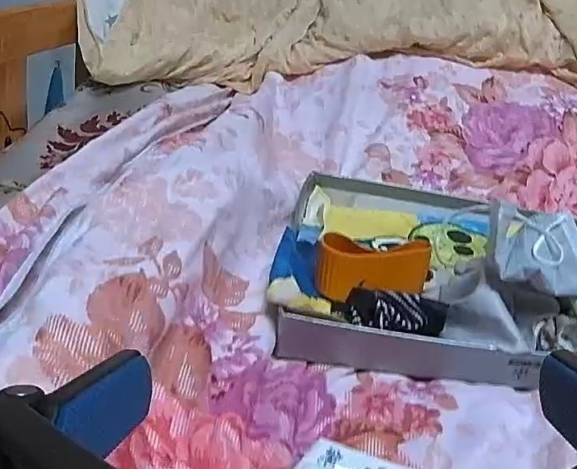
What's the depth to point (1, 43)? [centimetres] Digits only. 55
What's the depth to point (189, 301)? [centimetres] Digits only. 36
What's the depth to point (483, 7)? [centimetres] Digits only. 78
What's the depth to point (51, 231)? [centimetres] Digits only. 36
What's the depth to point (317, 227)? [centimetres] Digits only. 52
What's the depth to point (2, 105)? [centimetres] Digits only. 59
